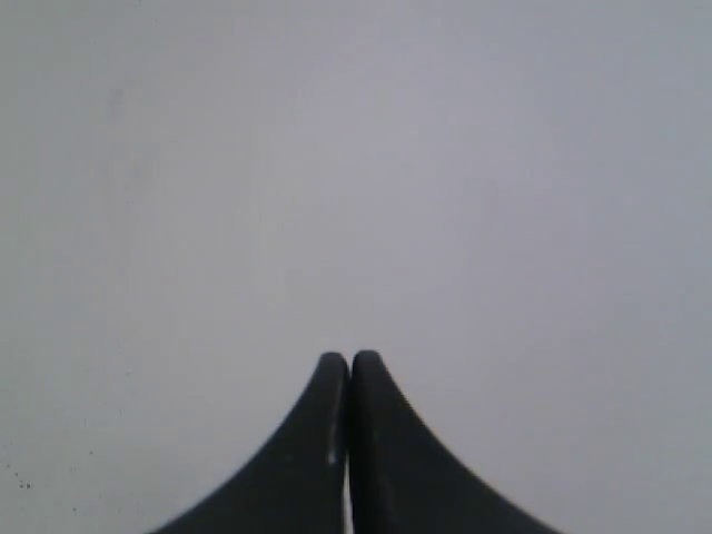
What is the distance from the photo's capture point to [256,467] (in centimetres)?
7.9

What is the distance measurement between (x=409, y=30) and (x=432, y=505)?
55.4cm

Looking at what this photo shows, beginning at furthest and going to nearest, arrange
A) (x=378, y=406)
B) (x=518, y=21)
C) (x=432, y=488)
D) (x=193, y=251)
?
(x=193, y=251) → (x=518, y=21) → (x=378, y=406) → (x=432, y=488)

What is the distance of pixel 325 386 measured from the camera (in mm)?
101

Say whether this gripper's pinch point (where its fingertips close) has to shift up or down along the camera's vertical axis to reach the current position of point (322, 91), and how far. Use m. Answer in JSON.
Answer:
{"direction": "up", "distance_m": 0.192}

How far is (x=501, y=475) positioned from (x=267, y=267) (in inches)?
12.03

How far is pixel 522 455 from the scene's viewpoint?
1.676 feet

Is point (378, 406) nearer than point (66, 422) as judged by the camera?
Yes

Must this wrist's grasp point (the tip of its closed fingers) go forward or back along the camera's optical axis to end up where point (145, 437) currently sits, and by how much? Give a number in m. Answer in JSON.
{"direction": "forward", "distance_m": 0.490}

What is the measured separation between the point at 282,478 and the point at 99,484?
2.175ft

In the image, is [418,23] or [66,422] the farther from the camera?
[66,422]

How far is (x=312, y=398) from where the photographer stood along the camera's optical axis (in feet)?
0.318

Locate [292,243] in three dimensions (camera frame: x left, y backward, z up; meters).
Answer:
(0.066, -0.577, 0.002)

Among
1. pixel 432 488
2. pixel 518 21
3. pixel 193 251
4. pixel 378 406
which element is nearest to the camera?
pixel 432 488

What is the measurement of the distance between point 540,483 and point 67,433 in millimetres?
515

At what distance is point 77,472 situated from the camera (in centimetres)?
63.0

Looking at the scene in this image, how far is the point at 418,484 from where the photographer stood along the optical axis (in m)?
0.070

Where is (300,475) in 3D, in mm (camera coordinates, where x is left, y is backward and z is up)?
(7, -72, -30)

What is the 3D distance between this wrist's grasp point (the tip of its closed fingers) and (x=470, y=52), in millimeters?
490

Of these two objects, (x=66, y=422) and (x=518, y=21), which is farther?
(x=66, y=422)

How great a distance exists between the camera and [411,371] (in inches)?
21.29

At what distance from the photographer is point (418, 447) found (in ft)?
0.262

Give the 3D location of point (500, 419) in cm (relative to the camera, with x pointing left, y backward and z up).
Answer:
(-13.6, -51.7, -16.4)

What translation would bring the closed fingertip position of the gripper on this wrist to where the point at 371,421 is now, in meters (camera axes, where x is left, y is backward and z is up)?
(-0.003, 0.032, 0.004)

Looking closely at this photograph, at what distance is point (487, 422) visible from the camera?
52.0cm

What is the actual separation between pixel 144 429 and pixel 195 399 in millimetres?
72

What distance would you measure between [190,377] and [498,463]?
12.98 inches
